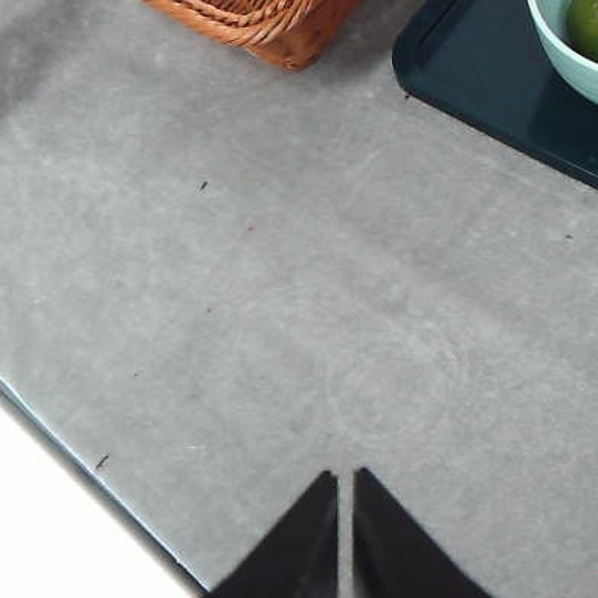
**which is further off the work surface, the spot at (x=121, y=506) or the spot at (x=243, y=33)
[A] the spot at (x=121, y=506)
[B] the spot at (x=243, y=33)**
[B] the spot at (x=243, y=33)

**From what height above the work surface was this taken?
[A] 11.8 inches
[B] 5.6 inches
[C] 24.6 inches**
[A] 11.8 inches

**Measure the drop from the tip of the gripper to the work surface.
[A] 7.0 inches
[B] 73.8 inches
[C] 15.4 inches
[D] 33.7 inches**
[A] 7.0 inches

